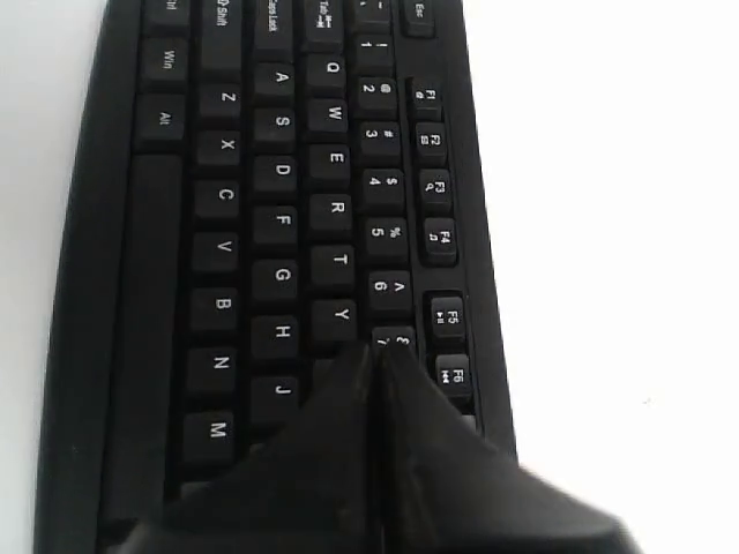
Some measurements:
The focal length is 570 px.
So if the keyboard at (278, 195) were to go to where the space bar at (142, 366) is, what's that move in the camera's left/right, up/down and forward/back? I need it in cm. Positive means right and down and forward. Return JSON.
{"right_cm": -3.7, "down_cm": 5.4, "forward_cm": -2.3}
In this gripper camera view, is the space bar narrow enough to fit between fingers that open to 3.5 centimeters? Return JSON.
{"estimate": true}
